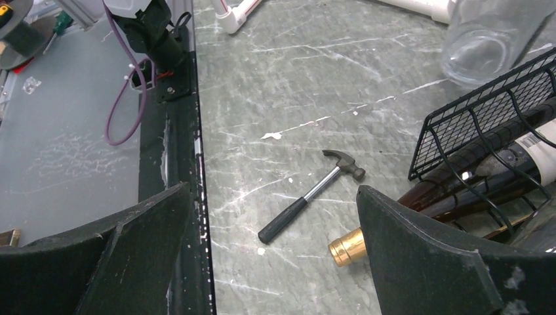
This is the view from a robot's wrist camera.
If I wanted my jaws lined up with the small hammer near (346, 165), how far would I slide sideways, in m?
0.09 metres right
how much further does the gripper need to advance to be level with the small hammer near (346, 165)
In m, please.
about 0.16 metres
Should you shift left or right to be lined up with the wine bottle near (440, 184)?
right
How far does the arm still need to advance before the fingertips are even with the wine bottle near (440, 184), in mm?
about 93 millimetres
